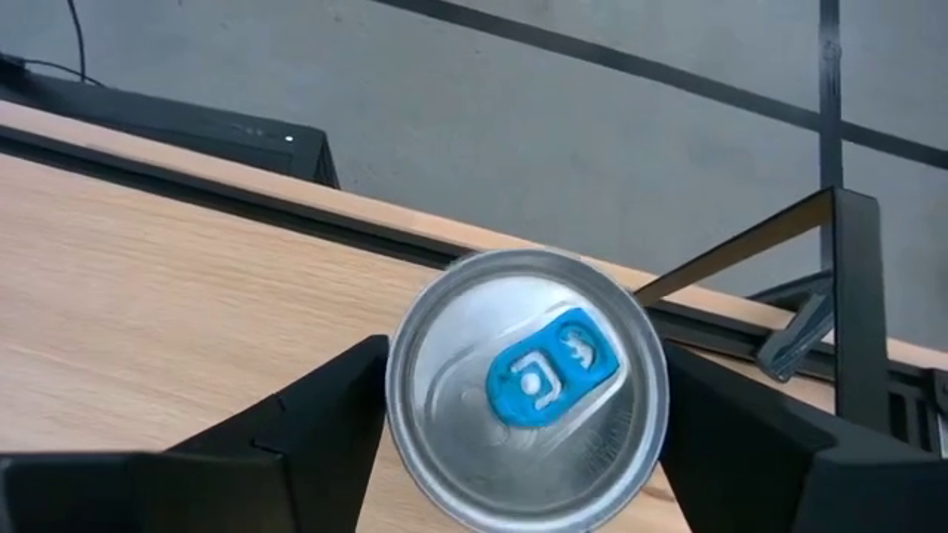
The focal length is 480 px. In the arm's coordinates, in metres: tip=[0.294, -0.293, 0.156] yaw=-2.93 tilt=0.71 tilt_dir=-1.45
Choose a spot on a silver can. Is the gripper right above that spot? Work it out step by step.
Silver can: pixel (528, 375)
Where the gripper would land: (517, 349)
Offset right in the picture ≈ -0.001 m
Offset up in the picture ≈ -0.008 m
Picture right, in the arm's axes = (cos(yaw), sin(yaw)) = (cos(-2.93), sin(-2.93)) = (-0.978, -0.210)
Picture up, in the arm's axes = (-sin(yaw), cos(yaw)) = (0.210, -0.978)
Move = offset right × picture right + offset up × picture up = -0.001 × (-0.978, -0.210) + (-0.008) × (0.210, -0.978) = (-0.001, 0.008) m
Goal = tip + move = (0.294, -0.293) + (-0.001, 0.008) = (0.293, -0.285) m
Length of the move = √((-0.001)² + 0.008²) = 0.008 m
Lined up (within 0.02 m)? 0.008 < 0.02, so yes
